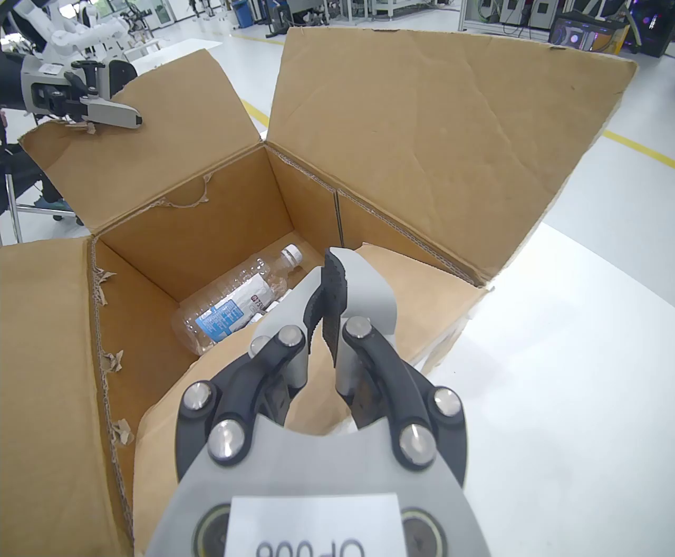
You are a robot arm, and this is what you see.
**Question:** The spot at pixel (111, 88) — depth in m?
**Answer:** 0.299

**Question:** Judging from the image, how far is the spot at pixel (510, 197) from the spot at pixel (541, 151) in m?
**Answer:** 0.026

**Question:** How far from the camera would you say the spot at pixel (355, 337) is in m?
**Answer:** 0.081

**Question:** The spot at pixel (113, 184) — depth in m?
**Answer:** 0.272

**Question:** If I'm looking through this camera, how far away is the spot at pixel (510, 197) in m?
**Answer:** 0.134

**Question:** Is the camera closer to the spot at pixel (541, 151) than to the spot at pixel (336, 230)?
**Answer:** Yep.

